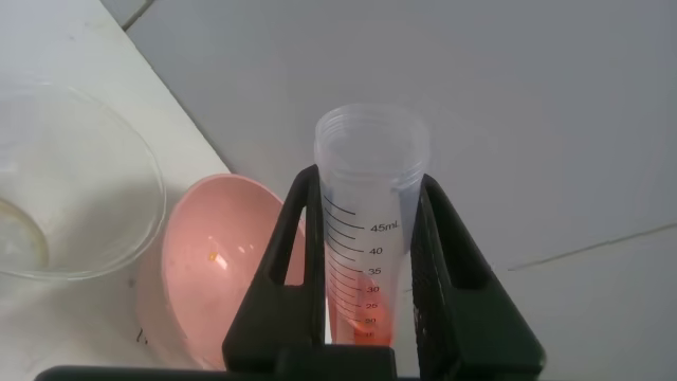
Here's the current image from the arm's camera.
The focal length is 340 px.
**Less than 20 centimeters from the camera: is that where the spot at x=532, y=198 is?
A. No
B. Yes**
A

**Less than 20 centimeters from the camera: is that where the bowl at x=223, y=265 is?
A. No
B. Yes**
A

**Less than 8 centimeters from the camera: is that where the spot at x=364, y=308 is?
A. No
B. Yes**
A

**Less than 20 centimeters from the camera: is that where the spot at x=277, y=267 is?
A. Yes
B. No**
A

**Less than 20 centimeters from the camera: is that where the spot at x=138, y=145 is?
A. No
B. Yes**
A

**Less than 80 centimeters from the camera: is that where the spot at x=255, y=166 is?
A. Yes
B. No**
A

